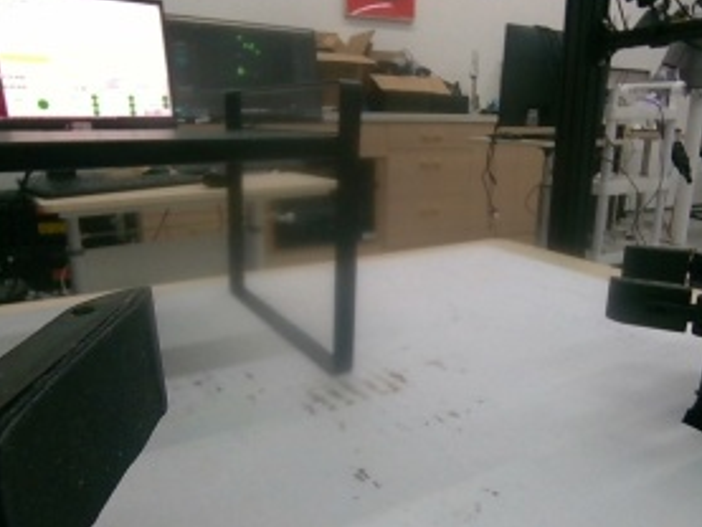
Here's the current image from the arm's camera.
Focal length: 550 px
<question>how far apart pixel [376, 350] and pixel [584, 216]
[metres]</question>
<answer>1.308 metres</answer>
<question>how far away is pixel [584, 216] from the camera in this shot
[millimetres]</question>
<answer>1520 millimetres</answer>
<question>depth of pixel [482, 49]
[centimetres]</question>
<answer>363.7 centimetres</answer>
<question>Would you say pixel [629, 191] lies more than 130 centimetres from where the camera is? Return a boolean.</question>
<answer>True</answer>
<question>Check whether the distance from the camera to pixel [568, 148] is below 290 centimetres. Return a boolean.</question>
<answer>True</answer>
